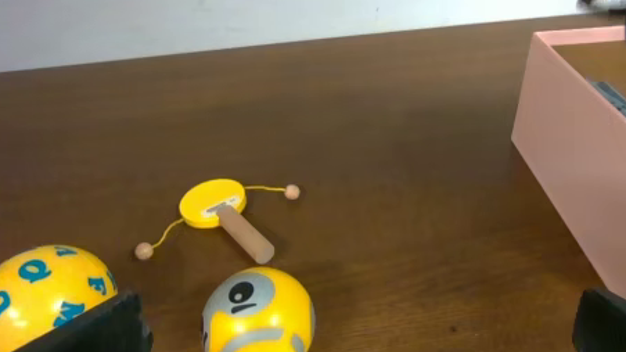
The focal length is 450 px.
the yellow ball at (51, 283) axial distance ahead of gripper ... 10.1 cm
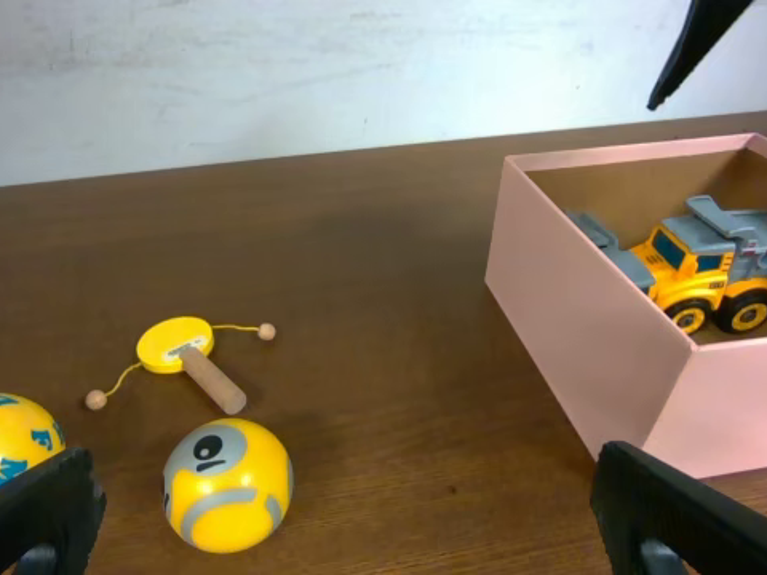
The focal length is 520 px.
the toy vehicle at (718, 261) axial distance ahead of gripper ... 22.2 cm
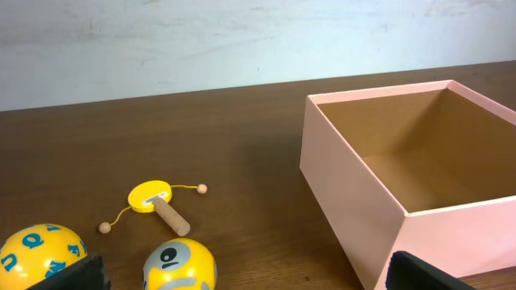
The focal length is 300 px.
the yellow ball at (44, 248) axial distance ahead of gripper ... 10.1 cm
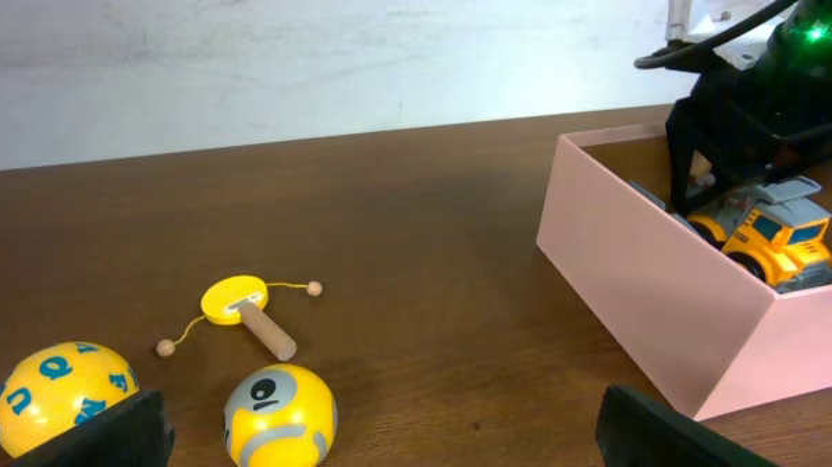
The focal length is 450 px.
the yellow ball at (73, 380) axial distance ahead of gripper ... 10.1 cm
